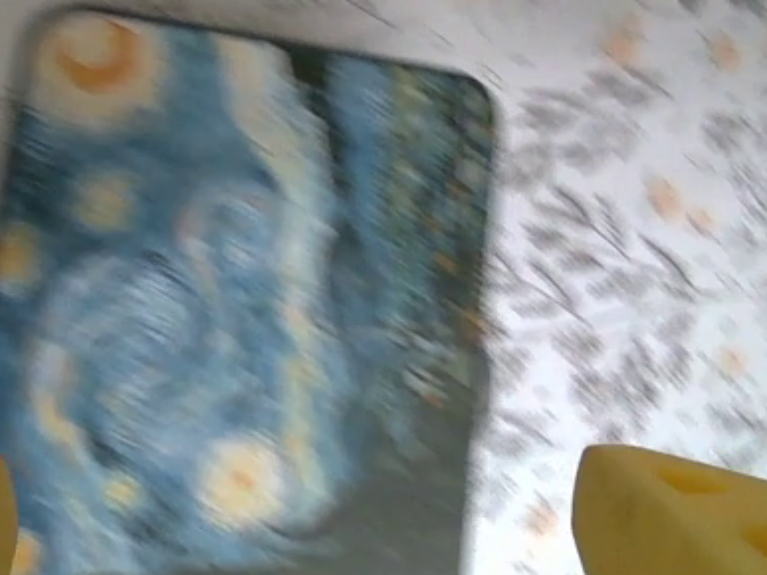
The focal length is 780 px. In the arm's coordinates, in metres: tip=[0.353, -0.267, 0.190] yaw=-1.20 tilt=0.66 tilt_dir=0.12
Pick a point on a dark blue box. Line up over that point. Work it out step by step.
Dark blue box: at (234, 359)
Where the gripper would land: (221, 415)
Error right in the picture ≈ 0.003 m
Error up in the picture ≈ 0.013 m
Picture right, in the arm's axes = (cos(yaw), sin(yaw)) = (cos(-1.20), sin(-1.20)) = (0.362, -0.932)
Picture up, in the arm's axes = (-sin(yaw), cos(yaw)) = (0.932, 0.362)
Move = error right × picture right + error up × picture up = 0.003 × (0.362, -0.932) + 0.013 × (0.932, 0.362) = (0.013, 0.002) m
Target = tip + move = (0.353, -0.267) + (0.013, 0.002) = (0.366, -0.265) m
Length of the move = √(0.013² + 0.002²) = 0.013 m
Lined up to begin with (within 0.02 m)? 0.013 < 0.02, so yes
